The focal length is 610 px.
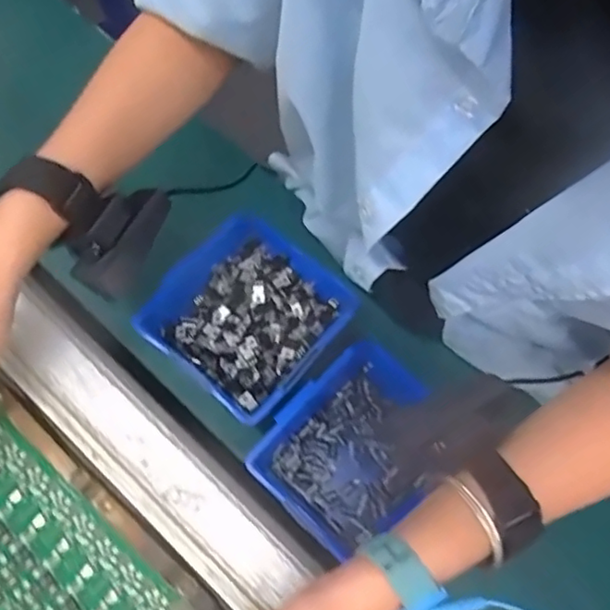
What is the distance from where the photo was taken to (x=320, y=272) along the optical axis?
490 millimetres

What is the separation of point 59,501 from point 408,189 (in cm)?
27.1

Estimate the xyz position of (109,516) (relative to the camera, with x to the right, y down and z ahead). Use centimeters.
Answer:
(-11.2, 12.1, 35.0)

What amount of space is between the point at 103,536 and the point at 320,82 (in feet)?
0.949

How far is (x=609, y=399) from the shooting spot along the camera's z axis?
0.342m

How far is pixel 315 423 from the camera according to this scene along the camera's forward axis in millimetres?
474

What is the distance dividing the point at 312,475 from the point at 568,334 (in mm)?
214

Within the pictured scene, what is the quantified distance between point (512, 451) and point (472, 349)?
0.443 feet

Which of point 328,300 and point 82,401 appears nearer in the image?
point 82,401

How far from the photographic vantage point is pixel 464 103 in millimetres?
282

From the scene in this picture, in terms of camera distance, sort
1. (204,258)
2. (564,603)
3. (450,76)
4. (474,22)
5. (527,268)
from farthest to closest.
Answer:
(564,603)
(204,258)
(527,268)
(450,76)
(474,22)

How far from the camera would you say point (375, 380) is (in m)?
0.483

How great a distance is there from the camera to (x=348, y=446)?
0.475 meters

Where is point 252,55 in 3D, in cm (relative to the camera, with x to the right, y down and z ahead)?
(-3.2, -15.0, 36.7)

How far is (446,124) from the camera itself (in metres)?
0.289

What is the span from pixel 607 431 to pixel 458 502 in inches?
3.62

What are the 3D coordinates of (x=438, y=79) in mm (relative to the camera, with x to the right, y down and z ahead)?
(61, -103, 277)

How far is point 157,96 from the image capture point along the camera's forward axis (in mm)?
378

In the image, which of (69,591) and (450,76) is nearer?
(450,76)

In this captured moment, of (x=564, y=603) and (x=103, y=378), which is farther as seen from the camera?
(x=564, y=603)

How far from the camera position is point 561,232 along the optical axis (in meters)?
0.277

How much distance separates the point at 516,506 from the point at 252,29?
36.9 centimetres

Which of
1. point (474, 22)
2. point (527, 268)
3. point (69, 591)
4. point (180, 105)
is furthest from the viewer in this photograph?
point (180, 105)
